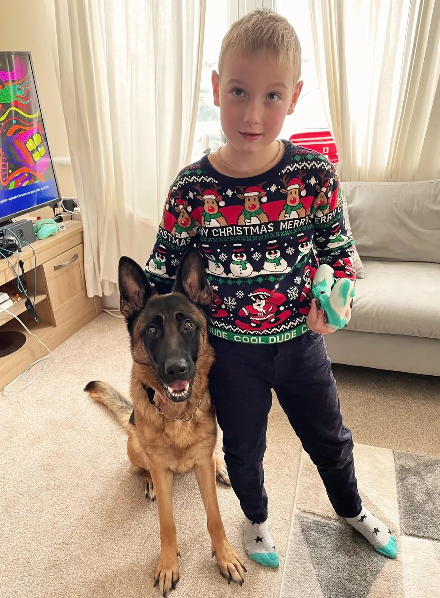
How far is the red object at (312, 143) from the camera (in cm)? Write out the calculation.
Edge pixels: (290, 136), (338, 161)
Physical size ≈ 37.1 cm
Size in pixels = √((338 − 290)² + (161 − 136)²) = 54 px
Focal length ≈ 410 px
Distance = focal length × physical size ÷ size in pixels = 410 × 37.1 ÷ 54 = 281.7 cm
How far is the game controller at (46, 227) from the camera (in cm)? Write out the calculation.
Edge pixels: (33, 229), (59, 229)
Physical size ≈ 16.4 cm
Size in pixels = 59 − 33 = 26 px
Distance = focal length × physical size ÷ size in pixels = 410 × 16.4 ÷ 26 = 258.6 cm
